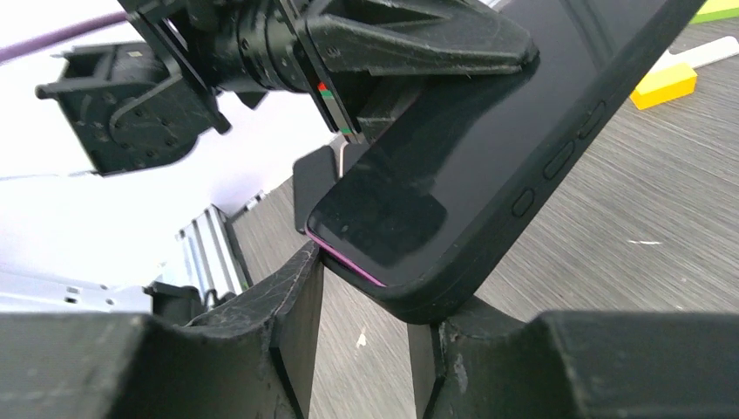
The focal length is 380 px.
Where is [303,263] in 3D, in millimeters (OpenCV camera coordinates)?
(-21, 16, 117)

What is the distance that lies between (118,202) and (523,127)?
0.676 metres

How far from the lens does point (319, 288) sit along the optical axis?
0.124m

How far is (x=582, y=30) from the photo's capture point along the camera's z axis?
121mm

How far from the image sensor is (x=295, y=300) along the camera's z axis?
8.8 centimetres

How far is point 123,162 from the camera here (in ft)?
0.735

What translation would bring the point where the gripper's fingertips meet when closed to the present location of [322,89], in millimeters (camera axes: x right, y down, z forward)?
(-19, -72, 22)

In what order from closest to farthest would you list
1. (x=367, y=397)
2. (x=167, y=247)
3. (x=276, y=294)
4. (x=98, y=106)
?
(x=276, y=294) < (x=98, y=106) < (x=367, y=397) < (x=167, y=247)

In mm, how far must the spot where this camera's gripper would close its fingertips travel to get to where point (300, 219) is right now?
411

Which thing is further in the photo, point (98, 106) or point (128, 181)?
point (128, 181)

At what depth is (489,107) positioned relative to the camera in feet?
0.387

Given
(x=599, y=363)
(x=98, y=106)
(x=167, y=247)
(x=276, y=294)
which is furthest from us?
(x=167, y=247)

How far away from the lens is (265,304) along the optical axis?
86mm

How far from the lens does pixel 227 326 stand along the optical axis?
0.068 m

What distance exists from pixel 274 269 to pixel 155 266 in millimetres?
279

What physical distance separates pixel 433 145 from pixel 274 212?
0.515 metres

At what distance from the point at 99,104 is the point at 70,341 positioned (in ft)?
0.715

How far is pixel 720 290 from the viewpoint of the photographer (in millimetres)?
298

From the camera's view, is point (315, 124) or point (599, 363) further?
point (315, 124)

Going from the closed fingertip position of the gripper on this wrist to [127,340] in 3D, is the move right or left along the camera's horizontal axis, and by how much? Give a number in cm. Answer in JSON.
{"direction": "left", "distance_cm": 1.8}

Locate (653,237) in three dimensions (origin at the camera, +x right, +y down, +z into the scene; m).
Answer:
(0.255, 0.025, 0.338)

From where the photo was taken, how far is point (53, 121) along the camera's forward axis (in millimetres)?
199

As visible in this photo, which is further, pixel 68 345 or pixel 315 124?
pixel 315 124

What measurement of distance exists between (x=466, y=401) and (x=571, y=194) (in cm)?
39.0

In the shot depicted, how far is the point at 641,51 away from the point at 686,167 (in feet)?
1.097

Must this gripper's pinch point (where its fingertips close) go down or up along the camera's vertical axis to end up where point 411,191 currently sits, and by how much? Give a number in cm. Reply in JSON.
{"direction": "up", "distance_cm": 2.2}

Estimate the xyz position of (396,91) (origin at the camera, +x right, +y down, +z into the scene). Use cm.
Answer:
(1.1, -5.3, 16.6)
